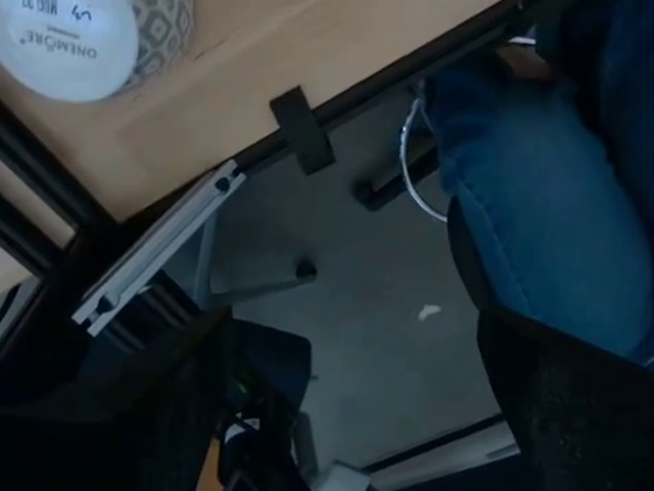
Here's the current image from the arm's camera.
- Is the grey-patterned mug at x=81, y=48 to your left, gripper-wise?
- Yep
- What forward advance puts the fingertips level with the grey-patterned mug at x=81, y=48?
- Approx. 0.111 m
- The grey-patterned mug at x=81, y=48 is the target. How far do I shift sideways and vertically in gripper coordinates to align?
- Left 0.115 m, then up 0.073 m
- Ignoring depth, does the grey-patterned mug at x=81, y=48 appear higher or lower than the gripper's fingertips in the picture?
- Higher
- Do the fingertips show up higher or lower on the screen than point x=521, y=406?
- Higher
